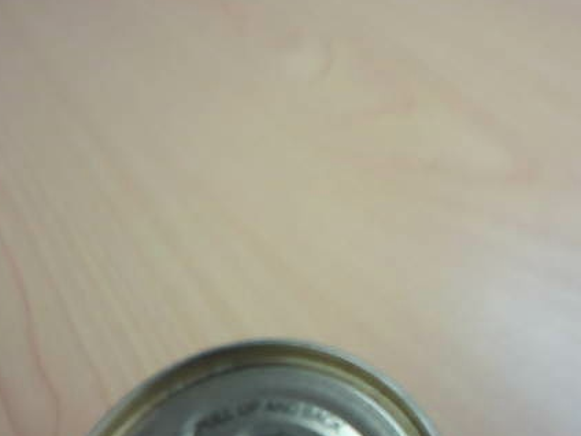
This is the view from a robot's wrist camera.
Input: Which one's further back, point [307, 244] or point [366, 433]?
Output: I'd go with point [307, 244].
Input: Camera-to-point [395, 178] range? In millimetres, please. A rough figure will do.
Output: Its depth is about 279 mm.
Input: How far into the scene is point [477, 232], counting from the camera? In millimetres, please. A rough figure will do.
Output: Depth: 246 mm.
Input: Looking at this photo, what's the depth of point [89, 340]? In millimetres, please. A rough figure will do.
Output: 249 mm from the camera.
